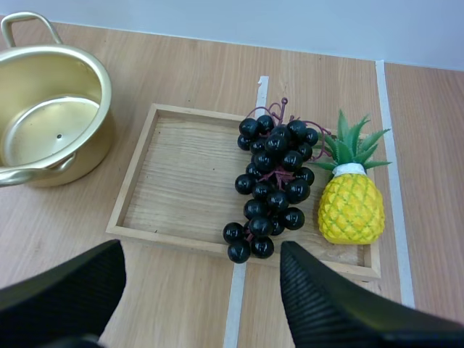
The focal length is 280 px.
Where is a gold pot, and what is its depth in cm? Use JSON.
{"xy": [56, 122], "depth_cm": 33.9}
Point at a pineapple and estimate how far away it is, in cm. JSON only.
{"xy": [350, 214], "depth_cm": 23.9}
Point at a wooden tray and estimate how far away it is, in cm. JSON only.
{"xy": [177, 199], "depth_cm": 30.1}
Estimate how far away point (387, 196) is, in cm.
31.6
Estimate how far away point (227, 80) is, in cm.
38.6
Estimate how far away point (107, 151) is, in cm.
32.8
